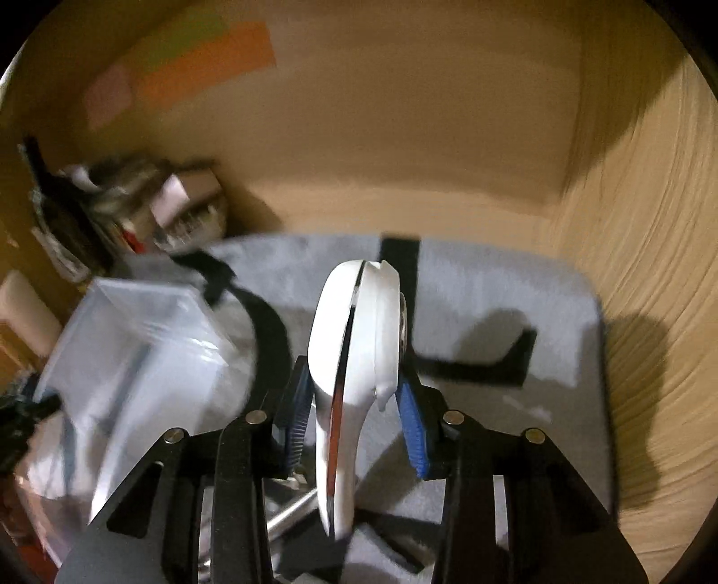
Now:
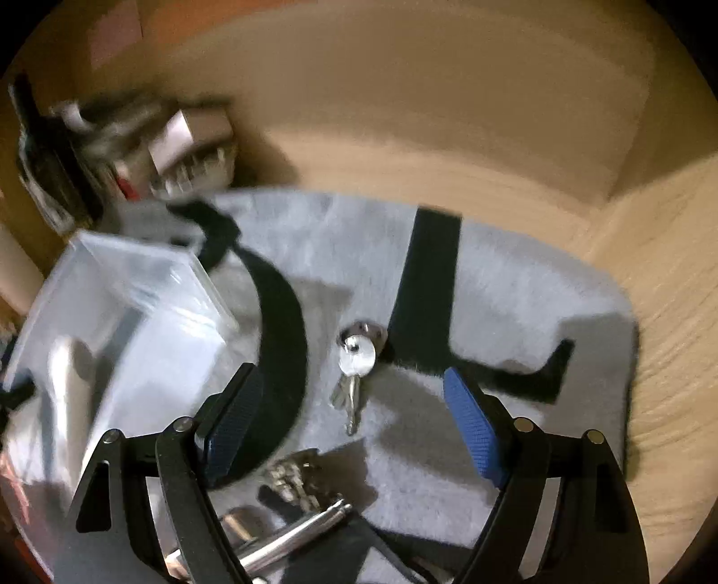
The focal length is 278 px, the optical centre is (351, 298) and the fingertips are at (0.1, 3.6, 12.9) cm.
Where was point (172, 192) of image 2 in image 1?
[174, 245]
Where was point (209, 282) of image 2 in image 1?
[211, 313]
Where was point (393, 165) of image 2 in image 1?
[359, 202]
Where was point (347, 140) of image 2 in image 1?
[318, 185]
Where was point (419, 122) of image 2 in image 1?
[378, 158]
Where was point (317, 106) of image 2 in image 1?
[289, 156]
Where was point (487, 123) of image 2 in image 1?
[439, 149]
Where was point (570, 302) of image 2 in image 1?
[526, 296]
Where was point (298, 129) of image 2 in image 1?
[276, 180]
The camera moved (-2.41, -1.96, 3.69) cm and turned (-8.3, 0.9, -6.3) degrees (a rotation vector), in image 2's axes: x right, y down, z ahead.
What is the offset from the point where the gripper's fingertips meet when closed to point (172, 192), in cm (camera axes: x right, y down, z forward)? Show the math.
Match in image 1: (174, 245)
Lens distortion: too large to triangulate
Depth ≈ 22.8 cm
Right of the camera ≈ -18.5 cm
Down from the camera ≈ -10.9 cm
Offset = (right, down, depth) - fingertips = (-18.5, -10.9, 22.8) - (0.1, 3.6, 12.9) = (-18.6, -14.5, 9.9) cm
Is that point where the fingertips would close? no
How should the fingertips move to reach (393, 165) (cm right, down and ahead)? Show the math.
Match in image 1: (359, 202)
Lens distortion: too large to triangulate
Depth ≈ 26.7 cm
Right of the camera ≈ 4.4 cm
Down from the camera ≈ -14.0 cm
Offset = (right, down, depth) - fingertips = (4.4, -14.0, 26.7) - (0.1, 3.6, 12.9) = (4.3, -17.6, 13.8) cm
Is that point where the fingertips would close? no
